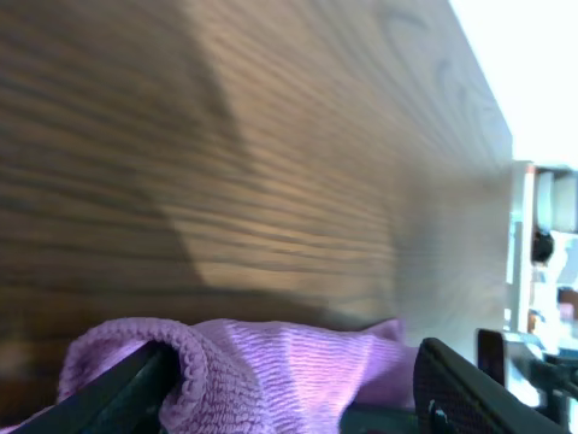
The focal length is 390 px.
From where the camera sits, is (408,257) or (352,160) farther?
(408,257)

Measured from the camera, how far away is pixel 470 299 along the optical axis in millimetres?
531

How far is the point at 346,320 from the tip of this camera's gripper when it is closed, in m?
0.156

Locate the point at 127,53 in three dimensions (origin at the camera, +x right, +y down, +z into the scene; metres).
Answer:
(-0.051, -0.051, 0.122)

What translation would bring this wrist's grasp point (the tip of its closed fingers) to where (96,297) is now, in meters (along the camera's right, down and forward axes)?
(-0.058, -0.010, 0.022)

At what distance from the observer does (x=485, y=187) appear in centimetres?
58.9

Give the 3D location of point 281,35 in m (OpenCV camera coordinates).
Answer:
(-0.004, -0.085, 0.183)

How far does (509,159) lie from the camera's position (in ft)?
2.581

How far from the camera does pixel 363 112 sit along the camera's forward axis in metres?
0.254

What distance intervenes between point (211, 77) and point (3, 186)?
81 mm

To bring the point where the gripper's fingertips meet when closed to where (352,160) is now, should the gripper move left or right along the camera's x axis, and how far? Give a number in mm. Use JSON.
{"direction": "right", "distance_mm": 39}

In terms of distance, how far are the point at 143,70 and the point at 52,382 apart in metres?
0.097

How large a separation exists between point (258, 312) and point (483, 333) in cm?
16.5

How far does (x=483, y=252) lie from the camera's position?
59.0 cm

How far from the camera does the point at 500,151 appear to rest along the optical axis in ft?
2.261

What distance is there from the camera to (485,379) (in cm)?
7.1

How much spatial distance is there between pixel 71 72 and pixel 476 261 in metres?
0.560

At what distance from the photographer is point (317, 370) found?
0.188 m

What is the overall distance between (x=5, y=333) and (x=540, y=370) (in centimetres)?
25.0

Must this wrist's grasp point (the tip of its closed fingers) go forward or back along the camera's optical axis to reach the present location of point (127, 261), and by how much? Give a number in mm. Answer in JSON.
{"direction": "forward", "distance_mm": 29}

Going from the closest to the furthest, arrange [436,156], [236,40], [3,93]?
[3,93]
[236,40]
[436,156]

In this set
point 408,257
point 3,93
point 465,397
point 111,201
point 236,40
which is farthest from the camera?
point 408,257

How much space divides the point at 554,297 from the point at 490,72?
0.902m

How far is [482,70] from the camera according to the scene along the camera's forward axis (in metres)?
0.547

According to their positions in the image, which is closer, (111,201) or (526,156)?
(111,201)

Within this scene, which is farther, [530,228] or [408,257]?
[530,228]

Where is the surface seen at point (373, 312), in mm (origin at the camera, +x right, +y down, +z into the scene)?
(60, 68, 277)
